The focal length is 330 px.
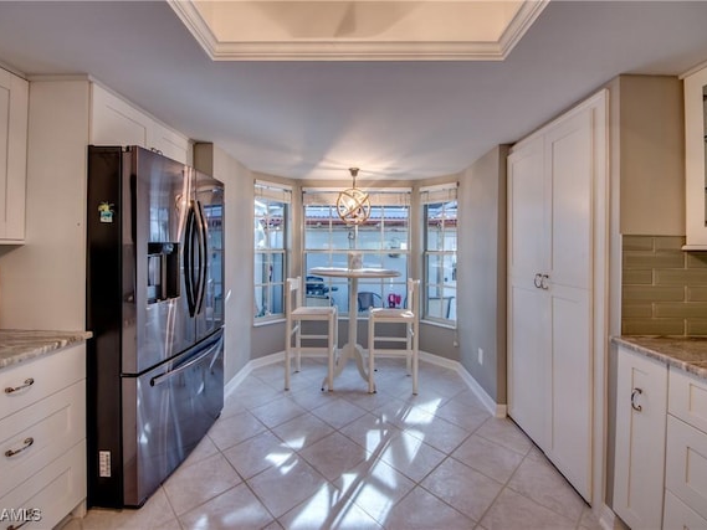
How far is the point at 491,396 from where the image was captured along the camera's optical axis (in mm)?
2721

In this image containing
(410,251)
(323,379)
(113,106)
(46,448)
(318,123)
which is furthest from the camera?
(410,251)

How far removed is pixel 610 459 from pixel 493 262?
146 cm

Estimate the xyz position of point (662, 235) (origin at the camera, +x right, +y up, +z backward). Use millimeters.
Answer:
(1456, 140, -1548)

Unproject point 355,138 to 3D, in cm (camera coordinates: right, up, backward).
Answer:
(2, 95, -246)

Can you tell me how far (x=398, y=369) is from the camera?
12.0 feet

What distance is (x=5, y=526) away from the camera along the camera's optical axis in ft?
4.02

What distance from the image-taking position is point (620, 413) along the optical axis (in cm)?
152

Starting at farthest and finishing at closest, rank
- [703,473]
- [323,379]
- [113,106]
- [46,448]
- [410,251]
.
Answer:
[410,251] → [323,379] → [113,106] → [46,448] → [703,473]

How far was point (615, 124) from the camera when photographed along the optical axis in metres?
1.57

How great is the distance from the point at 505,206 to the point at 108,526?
10.1 ft

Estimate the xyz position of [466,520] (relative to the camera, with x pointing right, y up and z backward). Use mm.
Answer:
(548, -1243, -1594)

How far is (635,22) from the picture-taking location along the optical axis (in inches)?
47.3

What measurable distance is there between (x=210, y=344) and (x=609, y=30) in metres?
2.65

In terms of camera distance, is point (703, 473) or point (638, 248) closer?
point (703, 473)

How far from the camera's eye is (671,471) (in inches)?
49.3

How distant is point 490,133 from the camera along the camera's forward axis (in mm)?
2340

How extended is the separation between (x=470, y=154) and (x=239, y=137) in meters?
1.93

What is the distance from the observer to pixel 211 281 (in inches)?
89.4

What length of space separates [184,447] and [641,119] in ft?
9.86

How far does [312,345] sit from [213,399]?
5.84ft

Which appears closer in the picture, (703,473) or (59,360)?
(703,473)

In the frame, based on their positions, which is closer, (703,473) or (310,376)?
(703,473)
